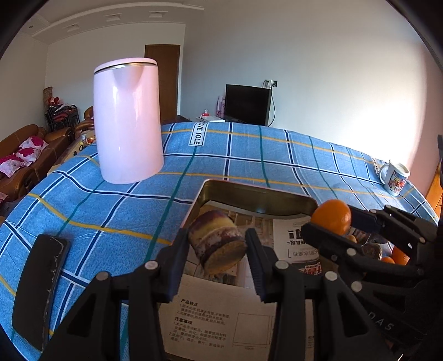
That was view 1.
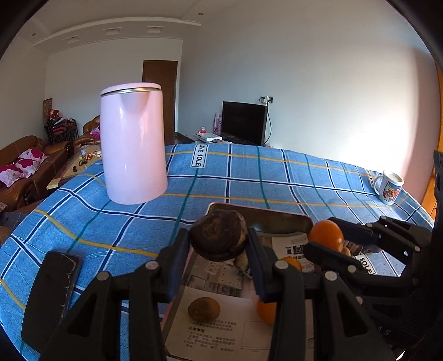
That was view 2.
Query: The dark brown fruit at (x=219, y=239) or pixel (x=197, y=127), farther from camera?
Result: pixel (x=197, y=127)
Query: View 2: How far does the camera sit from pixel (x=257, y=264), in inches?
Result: 3 in
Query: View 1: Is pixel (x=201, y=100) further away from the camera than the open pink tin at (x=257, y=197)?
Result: yes
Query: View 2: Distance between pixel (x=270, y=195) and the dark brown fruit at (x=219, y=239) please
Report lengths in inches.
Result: 11 in
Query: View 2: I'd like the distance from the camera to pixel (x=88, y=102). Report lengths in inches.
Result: 103 in
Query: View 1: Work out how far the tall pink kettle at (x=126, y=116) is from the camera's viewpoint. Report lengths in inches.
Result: 9 in
